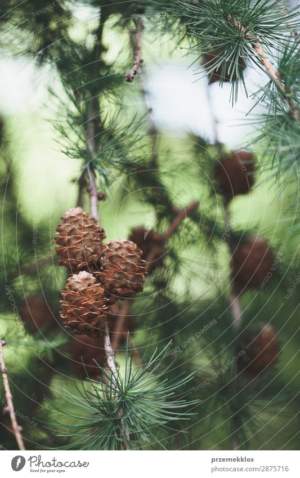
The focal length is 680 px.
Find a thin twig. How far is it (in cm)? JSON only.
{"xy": [105, 331], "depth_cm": 28.1}
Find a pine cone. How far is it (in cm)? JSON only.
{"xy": [84, 305], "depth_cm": 27.8}
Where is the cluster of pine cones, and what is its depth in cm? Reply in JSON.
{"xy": [95, 272], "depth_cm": 29.2}
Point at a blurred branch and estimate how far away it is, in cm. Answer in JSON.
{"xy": [137, 54], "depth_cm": 34.4}
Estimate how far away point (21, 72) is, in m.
0.402
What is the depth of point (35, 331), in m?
0.405
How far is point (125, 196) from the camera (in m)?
0.429
